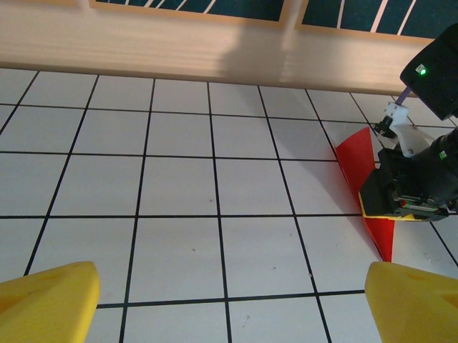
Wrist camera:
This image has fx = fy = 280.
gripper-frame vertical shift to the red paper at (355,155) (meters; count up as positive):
-0.09
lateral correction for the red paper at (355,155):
right
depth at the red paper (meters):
0.41
